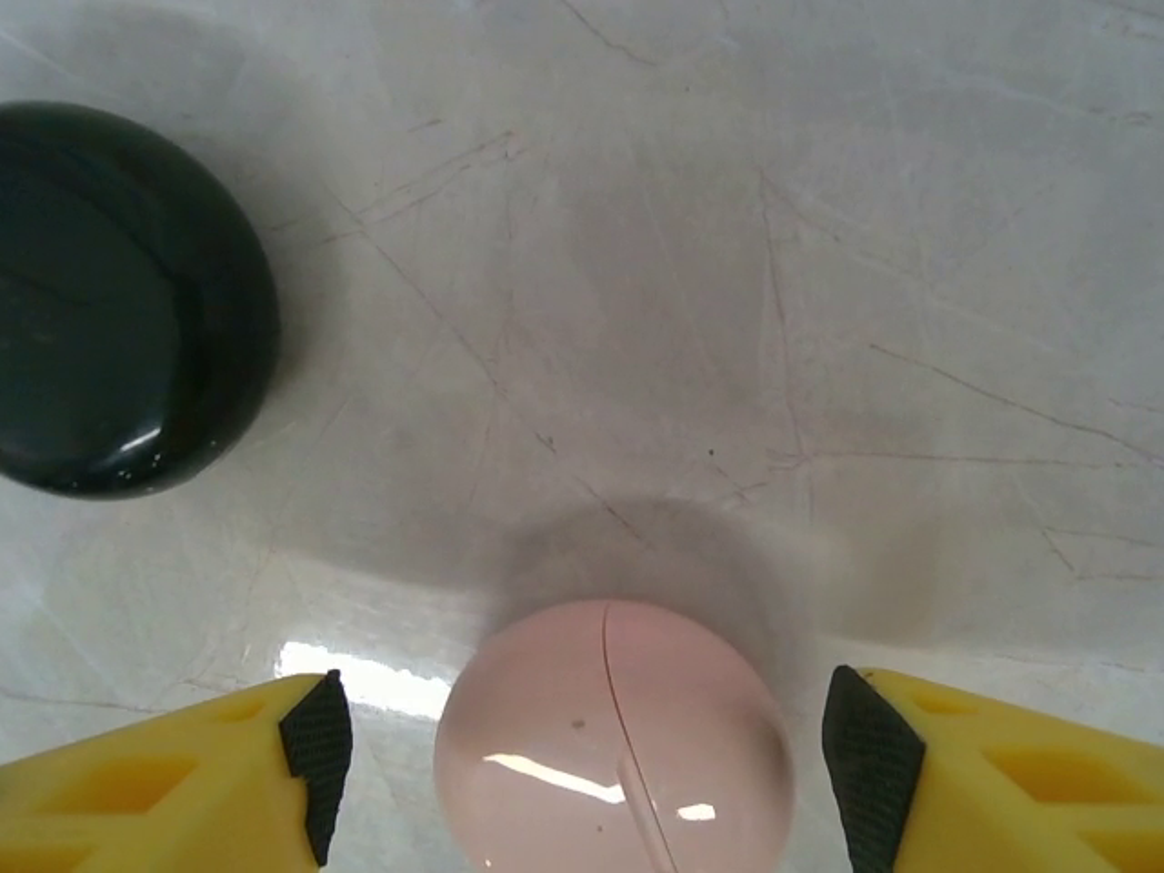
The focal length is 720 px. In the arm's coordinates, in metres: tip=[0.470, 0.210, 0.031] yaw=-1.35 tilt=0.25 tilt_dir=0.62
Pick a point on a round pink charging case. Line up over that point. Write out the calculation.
Round pink charging case: at (615, 737)
Where the gripper would land: (584, 708)
Error right in the picture ≈ 0.004 m
Error up in the picture ≈ 0.000 m
Picture right, in the arm's axes = (cos(yaw), sin(yaw)) = (cos(-1.35), sin(-1.35)) = (0.219, -0.976)
Picture up, in the arm's axes = (-sin(yaw), cos(yaw)) = (0.976, 0.219)
Move = error right × picture right + error up × picture up = 0.004 × (0.219, -0.976) + 0.000 × (0.976, 0.219) = (0.001, -0.004) m
Goal = tip + move = (0.470, 0.210) + (0.001, -0.004) = (0.471, 0.206) m
Distance to move = √(0.001² + (-0.004)²) = 0.004 m
Lined up before the move (within 0.02 m)? 0.004 < 0.02, so yes
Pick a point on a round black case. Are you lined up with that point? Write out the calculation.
Round black case: at (128, 301)
Where the gripper would land: (584, 708)
Error right in the picture ≈ -0.053 m
Error up in the picture ≈ 0.053 m
Picture right, in the arm's axes = (cos(yaw), sin(yaw)) = (cos(-1.35), sin(-1.35)) = (0.219, -0.976)
Picture up, in the arm's axes = (-sin(yaw), cos(yaw)) = (0.976, 0.219)
Move = error right × picture right + error up × picture up = -0.053 × (0.219, -0.976) + 0.053 × (0.976, 0.219) = (0.040, 0.063) m
Goal = tip + move = (0.470, 0.210) + (0.040, 0.063) = (0.510, 0.273) m
Distance to move = √(0.040² + 0.063²) = 0.075 m
Lined up (within 0.02 m)? 0.075 ≥ 0.02, so no
